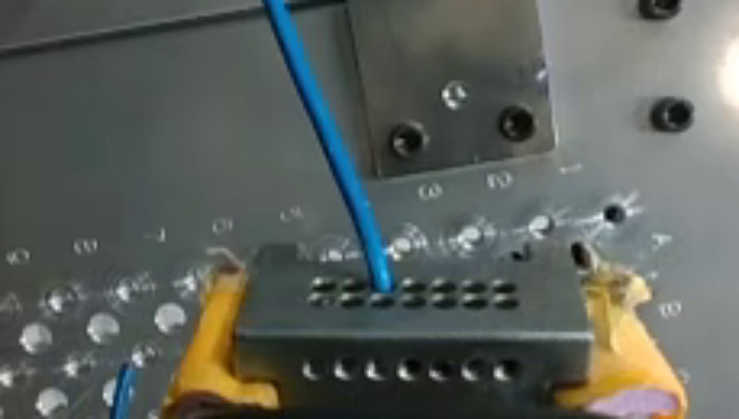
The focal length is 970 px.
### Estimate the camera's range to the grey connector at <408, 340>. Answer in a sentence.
From the viewpoint of this photo, the grey connector at <408, 340> is 114 mm away.

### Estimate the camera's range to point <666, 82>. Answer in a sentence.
From the viewpoint of this photo, point <666, 82> is 282 mm away.

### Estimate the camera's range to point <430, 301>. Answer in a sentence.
From the viewpoint of this photo, point <430, 301> is 120 mm away.

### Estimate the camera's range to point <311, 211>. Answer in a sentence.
From the viewpoint of this photo, point <311, 211> is 284 mm away.

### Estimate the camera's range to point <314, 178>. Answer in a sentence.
From the viewpoint of this photo, point <314, 178> is 283 mm away.

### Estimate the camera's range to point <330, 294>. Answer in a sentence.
From the viewpoint of this photo, point <330, 294> is 123 mm away.

